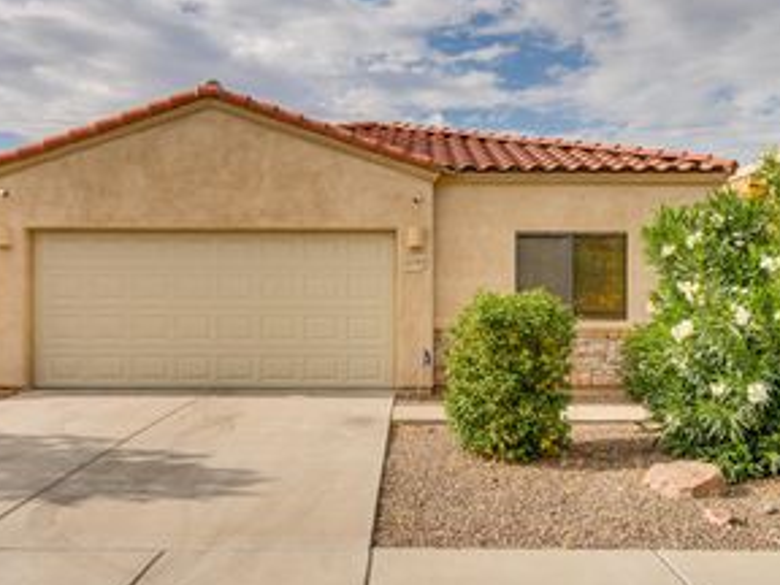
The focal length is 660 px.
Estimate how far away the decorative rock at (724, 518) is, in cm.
500.4
